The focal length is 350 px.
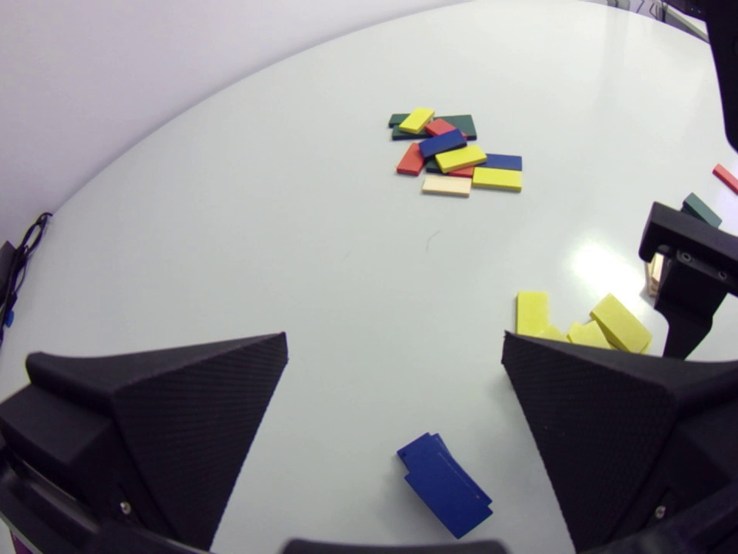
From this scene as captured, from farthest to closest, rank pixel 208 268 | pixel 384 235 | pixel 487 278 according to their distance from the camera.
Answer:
pixel 208 268 → pixel 384 235 → pixel 487 278

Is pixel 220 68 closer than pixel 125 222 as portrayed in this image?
No

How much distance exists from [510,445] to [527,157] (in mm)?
247

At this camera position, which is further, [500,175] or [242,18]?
[242,18]

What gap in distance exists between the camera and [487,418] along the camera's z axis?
0.588 feet

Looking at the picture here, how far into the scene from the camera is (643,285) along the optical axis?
0.634ft

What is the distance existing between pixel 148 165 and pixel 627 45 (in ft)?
2.900

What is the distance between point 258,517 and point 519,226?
10.69 inches

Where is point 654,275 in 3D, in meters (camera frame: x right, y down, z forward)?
(0.196, 0.003, 0.182)

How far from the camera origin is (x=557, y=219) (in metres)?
0.241

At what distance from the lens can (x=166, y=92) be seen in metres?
0.522

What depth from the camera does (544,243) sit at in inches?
9.16

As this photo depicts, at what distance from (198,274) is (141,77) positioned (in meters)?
0.489

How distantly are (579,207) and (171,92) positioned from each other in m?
0.693

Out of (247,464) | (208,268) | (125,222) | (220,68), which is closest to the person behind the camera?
(247,464)

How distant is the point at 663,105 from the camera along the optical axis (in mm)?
296

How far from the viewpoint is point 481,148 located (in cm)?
30.5

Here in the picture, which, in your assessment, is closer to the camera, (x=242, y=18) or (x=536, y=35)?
(x=536, y=35)

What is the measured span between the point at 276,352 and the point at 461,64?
0.479m

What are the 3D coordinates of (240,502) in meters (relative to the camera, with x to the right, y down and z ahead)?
(-0.083, 0.143, 0.176)

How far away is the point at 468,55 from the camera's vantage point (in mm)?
437

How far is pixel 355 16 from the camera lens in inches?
23.75

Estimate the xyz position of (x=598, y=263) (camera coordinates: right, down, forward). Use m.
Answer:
(0.164, -0.007, 0.212)
